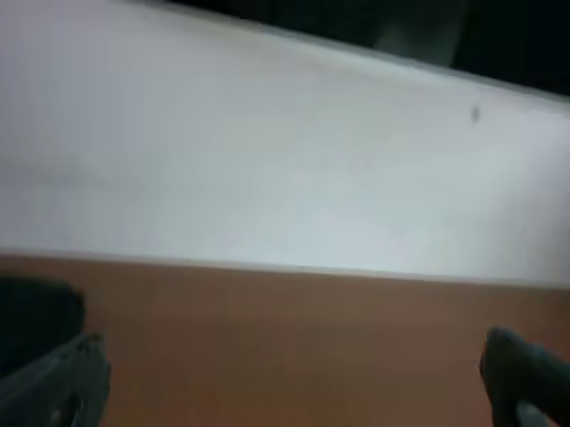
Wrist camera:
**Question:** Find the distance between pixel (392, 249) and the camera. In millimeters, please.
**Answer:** 743

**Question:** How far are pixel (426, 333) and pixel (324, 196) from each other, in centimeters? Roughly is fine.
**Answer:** 28

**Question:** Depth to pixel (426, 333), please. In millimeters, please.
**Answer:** 587

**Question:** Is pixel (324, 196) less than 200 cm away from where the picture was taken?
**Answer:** yes

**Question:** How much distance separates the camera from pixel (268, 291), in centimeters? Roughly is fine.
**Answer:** 63

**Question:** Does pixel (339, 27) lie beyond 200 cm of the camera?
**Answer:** no

